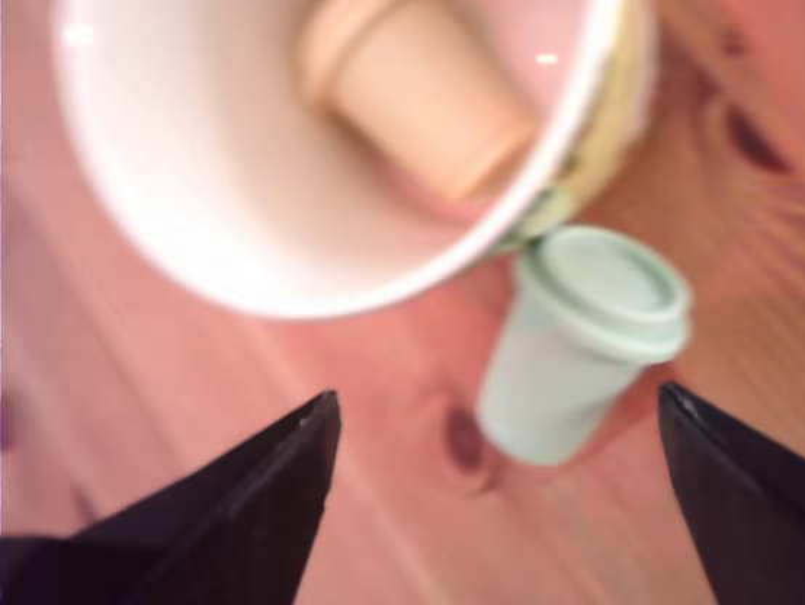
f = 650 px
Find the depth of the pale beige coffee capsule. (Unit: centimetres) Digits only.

12.5

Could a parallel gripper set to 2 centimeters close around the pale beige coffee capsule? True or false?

False.

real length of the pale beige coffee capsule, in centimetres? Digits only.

4.7

